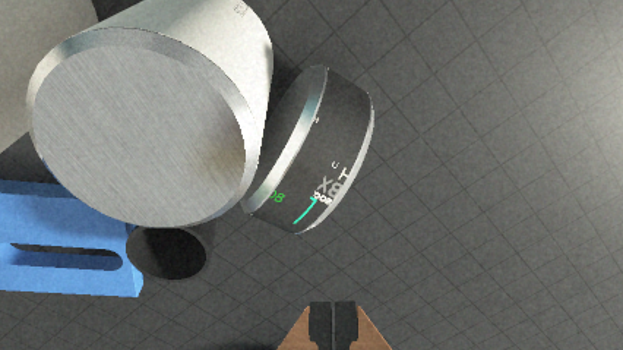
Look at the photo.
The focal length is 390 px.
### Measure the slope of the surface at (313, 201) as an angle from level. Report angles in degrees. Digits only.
1

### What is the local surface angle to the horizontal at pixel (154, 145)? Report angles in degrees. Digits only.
0

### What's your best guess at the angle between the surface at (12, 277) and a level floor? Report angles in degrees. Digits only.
0

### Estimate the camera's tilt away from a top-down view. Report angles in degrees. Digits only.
32

